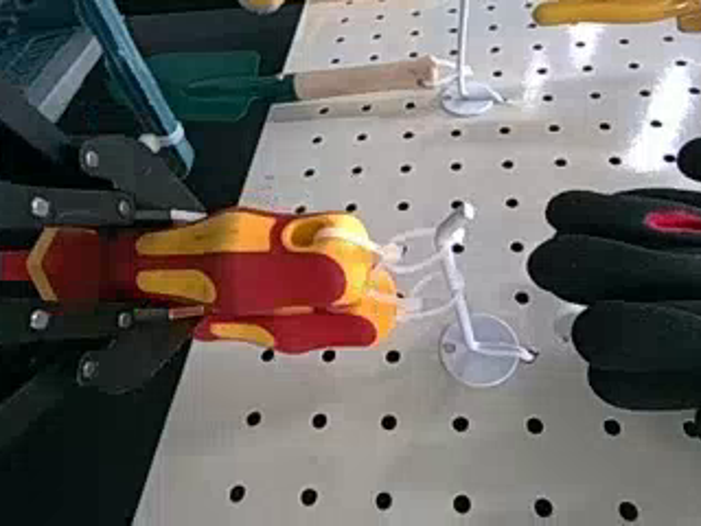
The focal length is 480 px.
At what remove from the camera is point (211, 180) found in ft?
1.025

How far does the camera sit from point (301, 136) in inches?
12.15

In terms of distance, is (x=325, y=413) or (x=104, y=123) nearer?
(x=325, y=413)

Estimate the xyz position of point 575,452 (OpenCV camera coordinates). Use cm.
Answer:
(8.6, 7.2, 17.4)

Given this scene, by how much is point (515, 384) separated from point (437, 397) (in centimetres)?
3.3

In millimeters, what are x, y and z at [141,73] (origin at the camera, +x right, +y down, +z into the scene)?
(-87, -80, 207)

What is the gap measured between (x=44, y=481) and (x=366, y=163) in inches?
8.63

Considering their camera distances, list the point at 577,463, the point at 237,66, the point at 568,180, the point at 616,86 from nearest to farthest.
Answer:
the point at 577,463 < the point at 568,180 < the point at 616,86 < the point at 237,66

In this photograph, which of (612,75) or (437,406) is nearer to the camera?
(437,406)

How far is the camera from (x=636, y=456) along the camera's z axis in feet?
0.552

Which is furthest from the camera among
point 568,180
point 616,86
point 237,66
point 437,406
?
point 237,66

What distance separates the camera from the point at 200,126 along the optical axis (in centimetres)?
34.2

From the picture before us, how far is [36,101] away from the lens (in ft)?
0.977

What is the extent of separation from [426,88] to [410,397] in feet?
0.685

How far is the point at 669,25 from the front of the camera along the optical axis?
30.9cm

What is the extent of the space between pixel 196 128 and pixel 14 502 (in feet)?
0.774

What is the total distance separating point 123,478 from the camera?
20.8cm

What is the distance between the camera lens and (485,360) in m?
0.199

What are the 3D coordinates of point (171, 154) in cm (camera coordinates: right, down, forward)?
(-8.4, -5.2, 23.5)

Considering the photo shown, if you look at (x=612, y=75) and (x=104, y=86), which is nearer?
(x=612, y=75)

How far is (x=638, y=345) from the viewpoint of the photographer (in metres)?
0.104

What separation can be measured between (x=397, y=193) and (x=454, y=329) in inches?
3.56

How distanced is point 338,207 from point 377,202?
2.2 cm
